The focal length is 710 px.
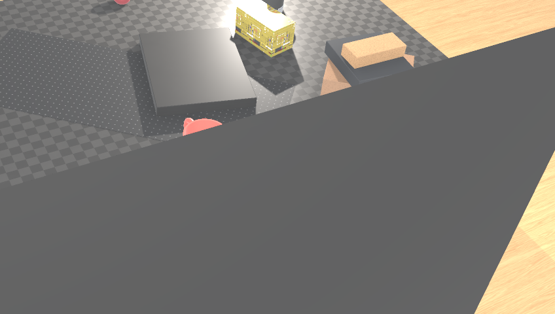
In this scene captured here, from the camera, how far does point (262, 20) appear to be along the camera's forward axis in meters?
1.539

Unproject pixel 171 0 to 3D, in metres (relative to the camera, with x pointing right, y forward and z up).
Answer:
(-0.253, 1.691, 0.375)

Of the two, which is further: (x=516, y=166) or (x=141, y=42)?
(x=141, y=42)

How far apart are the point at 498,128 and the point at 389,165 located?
247mm

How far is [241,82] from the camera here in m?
1.442

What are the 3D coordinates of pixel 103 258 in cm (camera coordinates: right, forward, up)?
(-23.0, 93.6, -13.5)

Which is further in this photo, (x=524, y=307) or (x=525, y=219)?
(x=525, y=219)

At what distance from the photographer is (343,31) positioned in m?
1.662

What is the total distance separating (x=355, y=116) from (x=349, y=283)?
1.480ft

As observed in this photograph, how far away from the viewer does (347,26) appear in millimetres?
1681

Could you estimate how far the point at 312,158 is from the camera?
3.384 ft

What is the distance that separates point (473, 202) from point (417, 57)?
38.8cm

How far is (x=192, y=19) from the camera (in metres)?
1.637

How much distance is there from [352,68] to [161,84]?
1.253 feet

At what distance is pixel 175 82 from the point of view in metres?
1.421

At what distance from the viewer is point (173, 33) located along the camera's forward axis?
1548 millimetres

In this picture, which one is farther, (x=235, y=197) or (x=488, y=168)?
(x=488, y=168)
